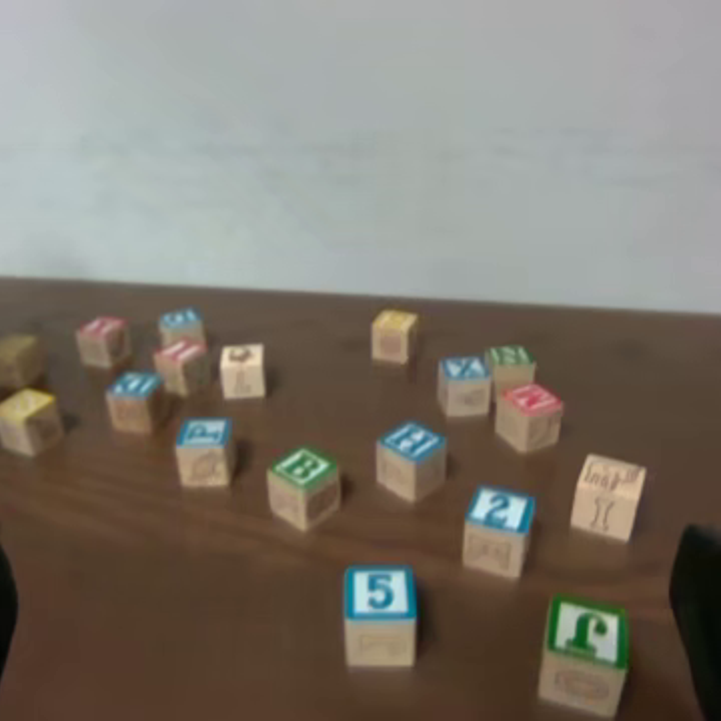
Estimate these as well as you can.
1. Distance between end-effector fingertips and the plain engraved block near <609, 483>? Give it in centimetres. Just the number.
28
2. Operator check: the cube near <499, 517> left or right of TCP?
right
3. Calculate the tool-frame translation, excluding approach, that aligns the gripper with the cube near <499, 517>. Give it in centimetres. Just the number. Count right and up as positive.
8, -13
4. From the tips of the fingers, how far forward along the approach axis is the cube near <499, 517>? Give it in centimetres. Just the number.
18
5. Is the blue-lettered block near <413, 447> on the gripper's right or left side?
right
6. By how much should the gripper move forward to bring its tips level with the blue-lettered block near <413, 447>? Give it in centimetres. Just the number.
24
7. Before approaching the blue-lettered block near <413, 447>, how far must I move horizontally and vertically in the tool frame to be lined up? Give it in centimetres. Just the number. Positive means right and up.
5, -13
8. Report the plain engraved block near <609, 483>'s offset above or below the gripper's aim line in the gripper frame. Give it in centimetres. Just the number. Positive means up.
-13
